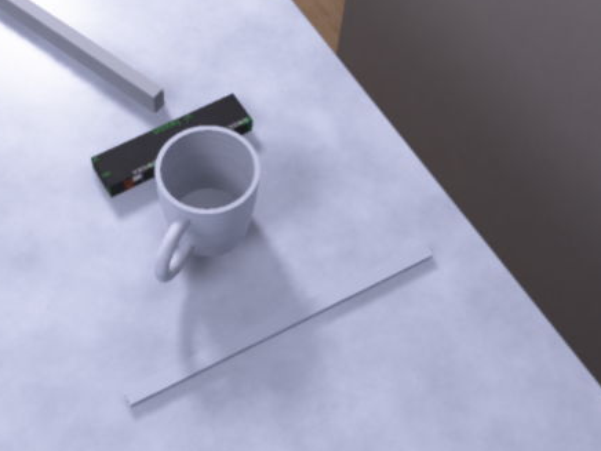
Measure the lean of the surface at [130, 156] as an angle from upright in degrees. 90
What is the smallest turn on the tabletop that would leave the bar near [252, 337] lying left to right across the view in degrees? 29
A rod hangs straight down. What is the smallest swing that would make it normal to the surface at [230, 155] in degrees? 87
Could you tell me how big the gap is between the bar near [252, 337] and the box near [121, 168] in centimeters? 14.2
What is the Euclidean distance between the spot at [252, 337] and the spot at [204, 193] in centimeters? 12.2
